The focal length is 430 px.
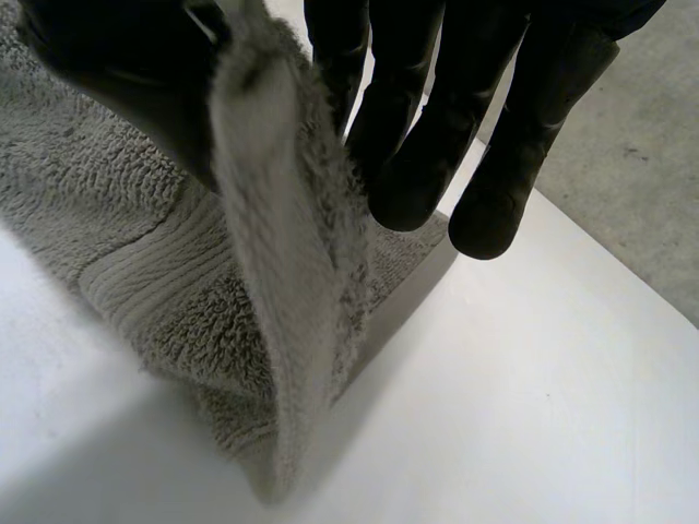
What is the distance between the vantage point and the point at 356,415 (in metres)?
0.192

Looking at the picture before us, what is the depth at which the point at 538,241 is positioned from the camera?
45.0cm

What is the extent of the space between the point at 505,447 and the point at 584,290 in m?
0.256

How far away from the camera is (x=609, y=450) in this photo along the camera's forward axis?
267mm

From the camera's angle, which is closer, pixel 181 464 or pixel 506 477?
pixel 181 464

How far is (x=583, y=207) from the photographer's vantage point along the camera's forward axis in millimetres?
575

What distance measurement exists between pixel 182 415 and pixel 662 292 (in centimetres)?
62.3

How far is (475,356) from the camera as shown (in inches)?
10.23

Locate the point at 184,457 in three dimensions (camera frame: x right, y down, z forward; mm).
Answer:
(-55, 68, 146)

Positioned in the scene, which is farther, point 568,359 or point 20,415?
point 568,359

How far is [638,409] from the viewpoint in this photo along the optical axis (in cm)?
31.8

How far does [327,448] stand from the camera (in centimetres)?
17.4

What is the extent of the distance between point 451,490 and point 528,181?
14.7cm

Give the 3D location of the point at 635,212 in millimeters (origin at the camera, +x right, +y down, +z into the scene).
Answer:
(370, -59, 545)

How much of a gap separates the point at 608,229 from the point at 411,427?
0.499m

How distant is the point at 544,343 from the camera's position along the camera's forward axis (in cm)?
30.8

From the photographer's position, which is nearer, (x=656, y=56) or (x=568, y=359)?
(x=568, y=359)

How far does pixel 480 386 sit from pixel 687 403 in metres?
0.262

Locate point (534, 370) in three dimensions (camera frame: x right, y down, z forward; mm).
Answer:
(124, 74, 281)

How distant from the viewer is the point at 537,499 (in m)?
0.211

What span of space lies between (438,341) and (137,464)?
16.8cm

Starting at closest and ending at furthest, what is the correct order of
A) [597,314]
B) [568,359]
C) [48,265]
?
[48,265]
[568,359]
[597,314]

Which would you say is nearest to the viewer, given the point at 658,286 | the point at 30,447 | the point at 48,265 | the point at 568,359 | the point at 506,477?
the point at 30,447
